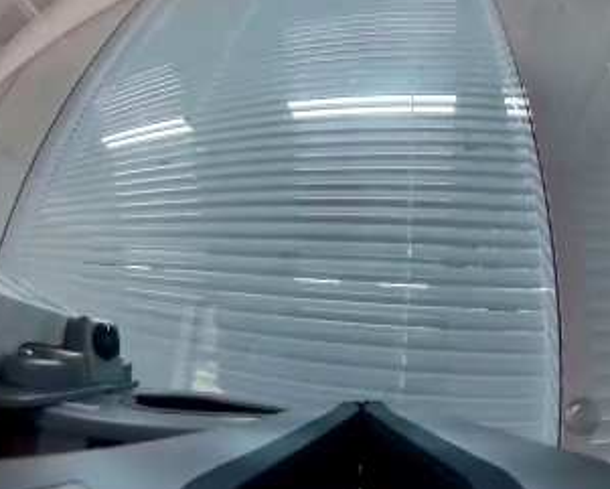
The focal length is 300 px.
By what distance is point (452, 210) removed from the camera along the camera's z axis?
0.318m

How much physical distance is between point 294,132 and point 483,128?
10.03 inches

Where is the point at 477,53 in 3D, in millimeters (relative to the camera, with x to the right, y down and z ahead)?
(250, -295, 375)

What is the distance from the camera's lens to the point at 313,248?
0.356 m

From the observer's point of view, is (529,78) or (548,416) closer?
(548,416)

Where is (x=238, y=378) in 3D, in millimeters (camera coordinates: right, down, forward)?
(-79, 150, 332)

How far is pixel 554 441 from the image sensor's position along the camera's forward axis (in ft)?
0.651

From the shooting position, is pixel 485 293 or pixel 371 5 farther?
pixel 371 5

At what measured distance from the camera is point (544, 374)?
22.9cm

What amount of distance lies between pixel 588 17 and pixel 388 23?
376 millimetres

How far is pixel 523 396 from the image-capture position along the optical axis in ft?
0.758

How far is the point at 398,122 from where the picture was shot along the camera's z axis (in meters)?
0.377

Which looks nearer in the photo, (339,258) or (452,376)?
(452,376)

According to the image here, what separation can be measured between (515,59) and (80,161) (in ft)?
2.676

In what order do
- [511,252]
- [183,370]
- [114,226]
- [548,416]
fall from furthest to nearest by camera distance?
[114,226] → [183,370] → [511,252] → [548,416]

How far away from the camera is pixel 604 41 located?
1.004ft

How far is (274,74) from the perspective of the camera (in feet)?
1.580

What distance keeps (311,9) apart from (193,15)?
33.7 cm

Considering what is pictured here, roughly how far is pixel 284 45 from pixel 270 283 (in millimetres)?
426

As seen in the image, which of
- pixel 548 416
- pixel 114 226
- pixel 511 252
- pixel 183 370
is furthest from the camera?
pixel 114 226

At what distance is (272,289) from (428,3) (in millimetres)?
561

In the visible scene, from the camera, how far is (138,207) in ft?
1.541

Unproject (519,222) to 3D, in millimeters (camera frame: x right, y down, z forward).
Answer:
(235, -26, 286)
